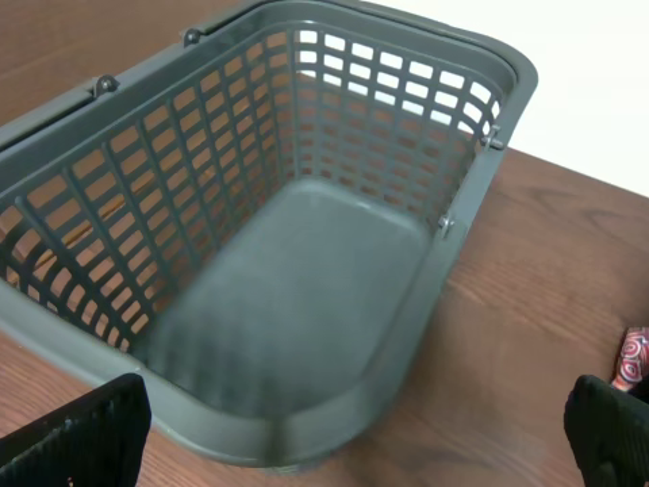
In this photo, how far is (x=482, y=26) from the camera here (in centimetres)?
65.6

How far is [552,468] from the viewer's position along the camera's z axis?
420mm

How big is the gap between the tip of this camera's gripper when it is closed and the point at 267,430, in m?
0.102

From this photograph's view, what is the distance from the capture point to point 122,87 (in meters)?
0.360

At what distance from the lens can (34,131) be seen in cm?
31.4

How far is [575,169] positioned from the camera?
71.6 cm

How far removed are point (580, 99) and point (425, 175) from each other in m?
0.314

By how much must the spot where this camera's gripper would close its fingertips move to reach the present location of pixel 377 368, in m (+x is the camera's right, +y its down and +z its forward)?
(0.019, 0.024, 0.106)

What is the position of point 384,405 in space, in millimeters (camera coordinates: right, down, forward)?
(26, 70, 190)

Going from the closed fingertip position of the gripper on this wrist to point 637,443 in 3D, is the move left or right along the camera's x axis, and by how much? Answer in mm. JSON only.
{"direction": "right", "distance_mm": 47}

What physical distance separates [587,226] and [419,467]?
0.441 meters

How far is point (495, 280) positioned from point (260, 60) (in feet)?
1.299

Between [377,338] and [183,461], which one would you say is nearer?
[183,461]

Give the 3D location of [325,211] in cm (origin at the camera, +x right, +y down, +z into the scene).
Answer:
(0.2, -4.4, 61.7)

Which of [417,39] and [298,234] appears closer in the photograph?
[417,39]

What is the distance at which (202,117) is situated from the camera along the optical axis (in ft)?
1.478

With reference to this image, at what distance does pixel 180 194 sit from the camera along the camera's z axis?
470 millimetres

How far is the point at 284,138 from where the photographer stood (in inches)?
23.36

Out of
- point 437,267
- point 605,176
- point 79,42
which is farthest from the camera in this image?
point 605,176

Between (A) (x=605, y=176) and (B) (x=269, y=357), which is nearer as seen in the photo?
(B) (x=269, y=357)

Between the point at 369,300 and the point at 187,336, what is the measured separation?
20.9 centimetres

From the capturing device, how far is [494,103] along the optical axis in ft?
1.414

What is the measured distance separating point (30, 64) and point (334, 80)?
1.071 feet

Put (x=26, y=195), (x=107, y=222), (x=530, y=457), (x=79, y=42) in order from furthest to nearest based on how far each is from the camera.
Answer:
(x=79, y=42) > (x=530, y=457) > (x=107, y=222) > (x=26, y=195)

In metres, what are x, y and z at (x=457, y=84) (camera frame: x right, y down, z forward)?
(0.148, -0.176, 0.476)

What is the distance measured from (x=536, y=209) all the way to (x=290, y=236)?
0.378 meters

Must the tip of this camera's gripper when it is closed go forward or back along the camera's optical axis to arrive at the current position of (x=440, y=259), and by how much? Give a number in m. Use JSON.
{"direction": "forward", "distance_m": 0.152}
